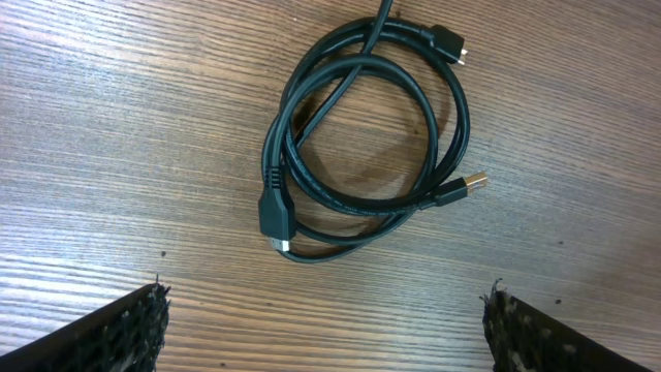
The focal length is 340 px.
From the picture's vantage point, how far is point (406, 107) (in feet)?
0.690

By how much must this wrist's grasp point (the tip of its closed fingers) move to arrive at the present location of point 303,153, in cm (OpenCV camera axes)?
(-1.6, -5.4, 11.3)

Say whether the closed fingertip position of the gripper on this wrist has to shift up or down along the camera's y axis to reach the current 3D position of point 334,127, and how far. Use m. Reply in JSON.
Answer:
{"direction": "up", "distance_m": 0.070}

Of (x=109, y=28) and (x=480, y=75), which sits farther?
(x=480, y=75)

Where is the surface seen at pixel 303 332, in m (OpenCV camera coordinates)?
(-0.021, 0.106, 0.245)

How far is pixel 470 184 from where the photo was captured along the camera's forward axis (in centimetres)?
18.7

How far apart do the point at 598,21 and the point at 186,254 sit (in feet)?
1.004

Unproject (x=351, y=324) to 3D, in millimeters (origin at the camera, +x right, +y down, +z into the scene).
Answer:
(15, 103, 250)

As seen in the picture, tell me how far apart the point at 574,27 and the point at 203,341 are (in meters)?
0.325

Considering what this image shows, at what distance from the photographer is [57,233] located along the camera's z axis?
0.198 m

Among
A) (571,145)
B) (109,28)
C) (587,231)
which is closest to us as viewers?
(109,28)

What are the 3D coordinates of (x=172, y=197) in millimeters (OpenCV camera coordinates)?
(-96, 7, 203)

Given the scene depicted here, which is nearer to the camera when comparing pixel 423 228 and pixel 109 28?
pixel 109 28

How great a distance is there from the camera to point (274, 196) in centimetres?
18.1

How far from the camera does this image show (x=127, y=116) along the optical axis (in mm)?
186

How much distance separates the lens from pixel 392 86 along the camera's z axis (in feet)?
0.673

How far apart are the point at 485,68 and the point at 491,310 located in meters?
0.169

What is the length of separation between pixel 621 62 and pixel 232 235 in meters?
0.285

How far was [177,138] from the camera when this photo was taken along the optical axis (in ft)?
0.636

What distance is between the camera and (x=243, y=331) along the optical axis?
237 millimetres

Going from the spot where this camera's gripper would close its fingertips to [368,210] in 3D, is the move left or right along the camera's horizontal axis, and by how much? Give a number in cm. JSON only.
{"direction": "right", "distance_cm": 2.2}

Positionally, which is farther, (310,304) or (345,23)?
(310,304)

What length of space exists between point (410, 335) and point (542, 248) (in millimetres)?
123

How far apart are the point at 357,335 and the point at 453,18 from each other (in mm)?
227

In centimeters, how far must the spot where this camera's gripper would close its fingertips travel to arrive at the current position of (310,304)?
15.3

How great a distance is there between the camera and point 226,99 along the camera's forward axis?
0.192m

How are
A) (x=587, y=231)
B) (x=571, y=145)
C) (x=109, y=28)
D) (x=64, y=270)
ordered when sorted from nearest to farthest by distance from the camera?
(x=109, y=28), (x=64, y=270), (x=571, y=145), (x=587, y=231)
